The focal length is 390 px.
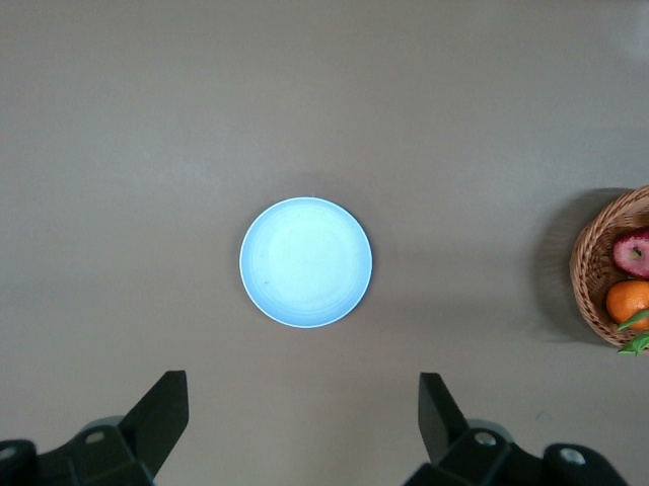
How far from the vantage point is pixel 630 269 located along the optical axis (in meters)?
0.561

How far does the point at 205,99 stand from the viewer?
0.591m

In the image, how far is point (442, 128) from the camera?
594 millimetres

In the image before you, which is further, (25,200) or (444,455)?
(25,200)

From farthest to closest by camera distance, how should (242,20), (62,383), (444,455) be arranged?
(62,383), (242,20), (444,455)

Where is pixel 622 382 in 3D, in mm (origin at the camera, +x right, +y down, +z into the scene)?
(481, 221, 637)

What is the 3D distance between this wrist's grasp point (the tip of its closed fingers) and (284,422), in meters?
0.537

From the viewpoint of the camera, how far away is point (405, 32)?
58.0 cm

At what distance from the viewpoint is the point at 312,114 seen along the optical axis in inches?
23.33

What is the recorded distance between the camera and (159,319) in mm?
628

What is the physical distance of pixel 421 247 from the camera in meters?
0.614

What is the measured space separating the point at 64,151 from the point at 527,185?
71.7 centimetres

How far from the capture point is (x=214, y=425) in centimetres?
64.8

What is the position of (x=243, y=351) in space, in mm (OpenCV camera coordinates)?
(-135, 169, 633)

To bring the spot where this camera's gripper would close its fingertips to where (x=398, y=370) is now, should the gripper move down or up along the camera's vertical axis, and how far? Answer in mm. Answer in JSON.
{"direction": "down", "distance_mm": 137}

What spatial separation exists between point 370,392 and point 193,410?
294 millimetres

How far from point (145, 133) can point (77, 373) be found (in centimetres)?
40.6

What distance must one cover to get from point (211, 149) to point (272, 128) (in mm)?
99

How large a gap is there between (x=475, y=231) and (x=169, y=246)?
47.8 cm

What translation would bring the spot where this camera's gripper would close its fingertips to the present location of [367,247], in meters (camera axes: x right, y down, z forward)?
(0.070, -0.062, 0.427)

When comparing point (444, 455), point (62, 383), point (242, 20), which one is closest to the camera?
point (444, 455)

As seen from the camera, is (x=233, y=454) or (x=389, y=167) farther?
(x=233, y=454)

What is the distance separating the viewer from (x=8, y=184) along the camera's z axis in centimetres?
60.7

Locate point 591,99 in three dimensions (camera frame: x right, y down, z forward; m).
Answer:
(0.400, -0.224, 0.589)

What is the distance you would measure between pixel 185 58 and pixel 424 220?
437mm

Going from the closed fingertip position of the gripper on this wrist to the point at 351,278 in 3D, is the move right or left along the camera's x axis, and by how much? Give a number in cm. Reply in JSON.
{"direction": "right", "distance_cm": 4.7}
